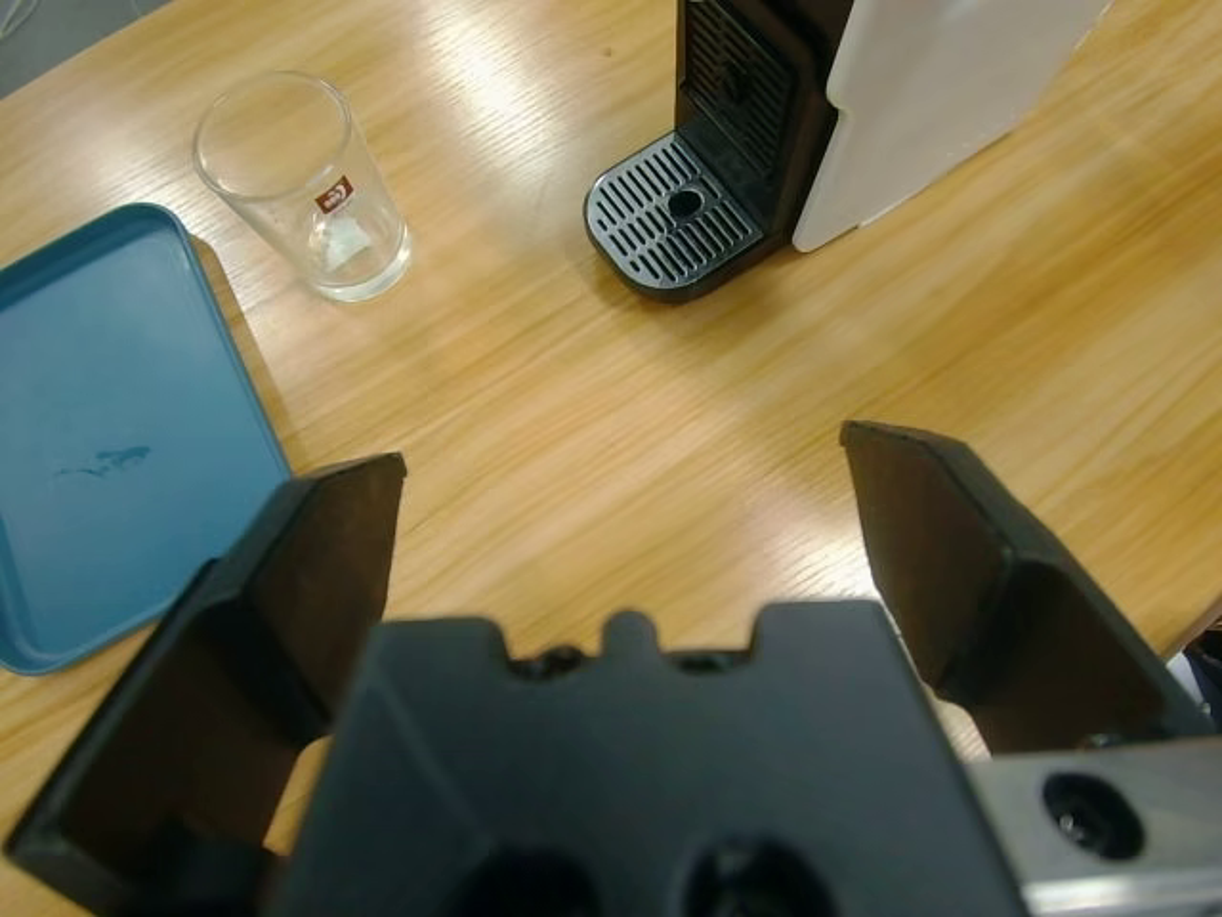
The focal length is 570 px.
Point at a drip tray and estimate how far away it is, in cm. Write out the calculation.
Position in the image: (663, 218)
Endpoints: (613, 262), (715, 179)
Size in the image = √((715 − 613)² + (262 − 179)²) = 132 px
Real size ≈ 7.3 cm
Depth = focal length × real size / size in the image = 570 × 7.3 / 132 = 31.5 cm
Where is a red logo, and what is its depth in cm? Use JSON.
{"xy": [333, 199], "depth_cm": 25.6}
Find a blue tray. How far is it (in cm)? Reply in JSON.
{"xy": [142, 457], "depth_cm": 30.4}
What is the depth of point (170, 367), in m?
0.315
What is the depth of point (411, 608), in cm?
28.6
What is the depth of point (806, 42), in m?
0.205
